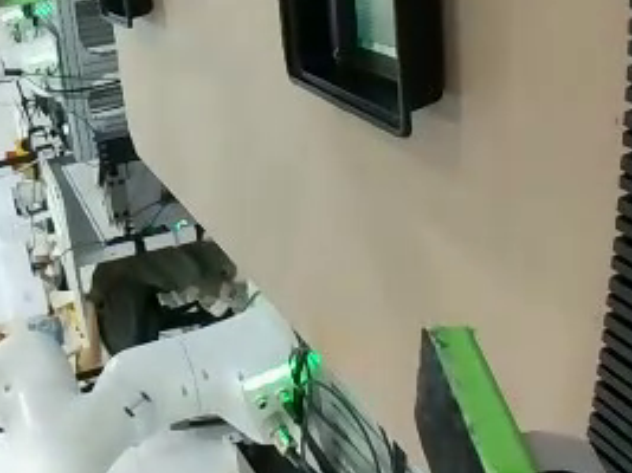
Is the spot at pixel column 370, row 195 at less than 0.99 meters from the camera? Yes or no?
yes
For this image, is the camera closer to the spot at pixel column 306, row 188 or not, when compared with the spot at pixel column 628, row 188? Yes or no?
no
What's the range from the camera to the spot at pixel column 43, row 150?
2.803 meters
Need the farther of the spot at pixel column 100, row 152 and the spot at pixel column 628, row 192 from the camera.
the spot at pixel column 100, row 152
